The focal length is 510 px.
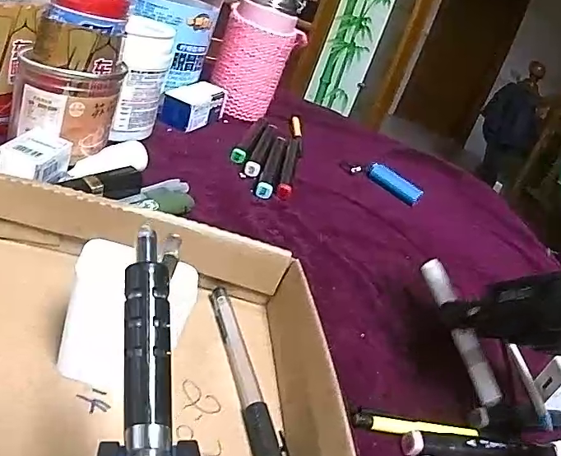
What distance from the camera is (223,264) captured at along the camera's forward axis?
28.6 centimetres

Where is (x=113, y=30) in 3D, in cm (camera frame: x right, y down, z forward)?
(-10.7, -14.3, 32.5)

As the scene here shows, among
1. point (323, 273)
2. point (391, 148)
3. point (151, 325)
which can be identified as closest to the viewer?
point (151, 325)

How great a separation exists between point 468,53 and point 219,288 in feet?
17.62

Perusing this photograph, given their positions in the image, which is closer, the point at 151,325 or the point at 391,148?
the point at 151,325

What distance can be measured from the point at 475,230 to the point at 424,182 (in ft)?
0.37

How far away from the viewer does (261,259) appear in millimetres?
289

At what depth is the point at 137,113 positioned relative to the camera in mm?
427

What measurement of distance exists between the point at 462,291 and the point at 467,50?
5132 mm

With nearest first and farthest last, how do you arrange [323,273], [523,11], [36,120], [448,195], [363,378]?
[363,378] → [36,120] → [323,273] → [448,195] → [523,11]

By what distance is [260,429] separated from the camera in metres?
0.21

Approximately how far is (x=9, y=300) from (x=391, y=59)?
4.566 ft

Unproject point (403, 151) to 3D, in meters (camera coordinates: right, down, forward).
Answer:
(0.205, -0.128, 0.814)

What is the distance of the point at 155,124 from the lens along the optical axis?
0.51 metres

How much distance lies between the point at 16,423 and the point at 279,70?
1.676 feet

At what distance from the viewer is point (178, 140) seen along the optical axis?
1.599 feet

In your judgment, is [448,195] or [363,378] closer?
[363,378]

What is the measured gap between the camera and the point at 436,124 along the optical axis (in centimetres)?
519.8

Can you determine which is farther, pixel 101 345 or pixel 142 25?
pixel 142 25

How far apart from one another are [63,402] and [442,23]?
529.9 centimetres

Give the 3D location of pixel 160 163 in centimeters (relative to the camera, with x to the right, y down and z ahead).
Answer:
(-10.2, -5.7, 43.0)

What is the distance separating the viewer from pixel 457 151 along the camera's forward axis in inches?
194.42

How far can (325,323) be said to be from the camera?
32.7cm
